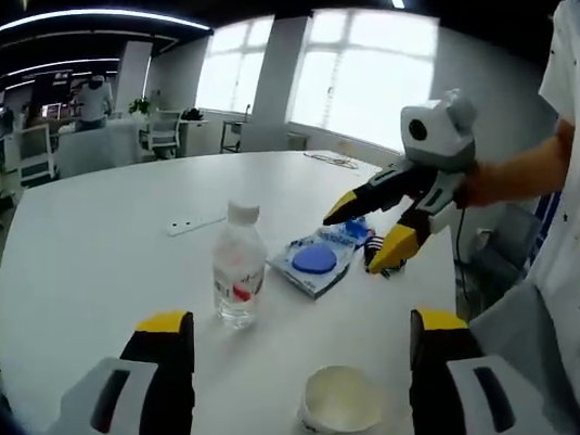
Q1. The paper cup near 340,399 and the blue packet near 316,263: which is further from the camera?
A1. the blue packet

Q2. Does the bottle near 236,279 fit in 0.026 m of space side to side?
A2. nope

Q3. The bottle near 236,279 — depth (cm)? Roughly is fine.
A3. 23 cm

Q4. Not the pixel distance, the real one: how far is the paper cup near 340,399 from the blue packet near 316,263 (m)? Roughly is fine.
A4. 0.29 m

